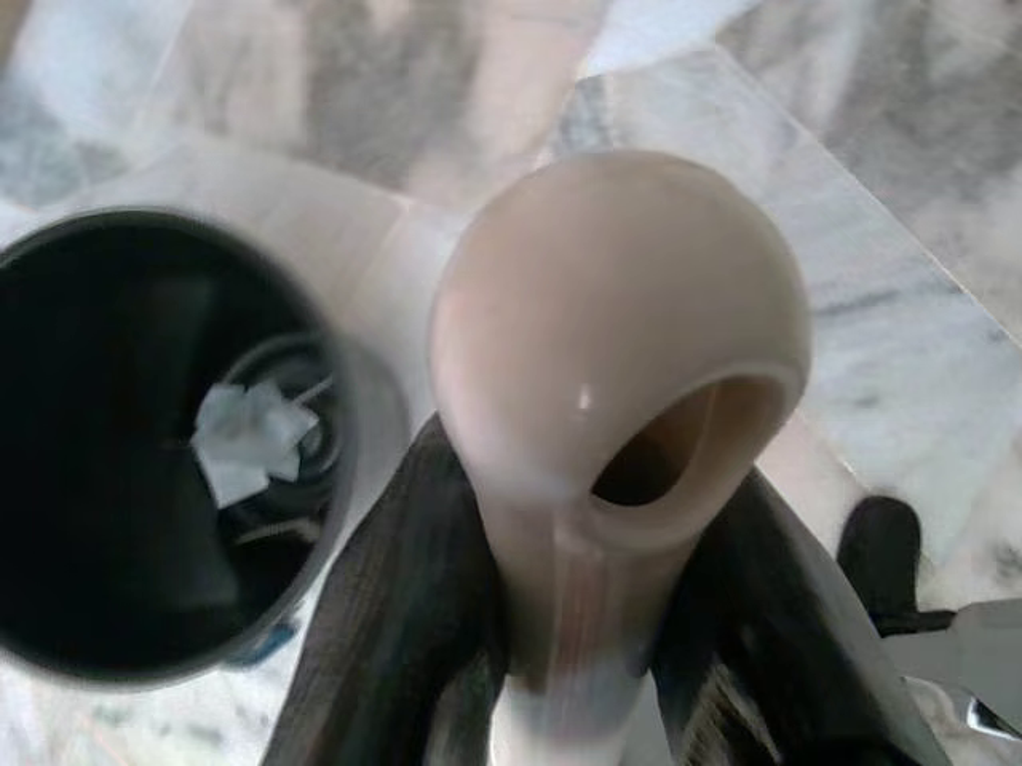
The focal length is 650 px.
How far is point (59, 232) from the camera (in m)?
0.400
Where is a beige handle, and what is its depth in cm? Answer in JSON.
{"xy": [618, 355], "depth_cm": 5.8}
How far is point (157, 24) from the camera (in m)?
0.720
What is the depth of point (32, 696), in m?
0.687
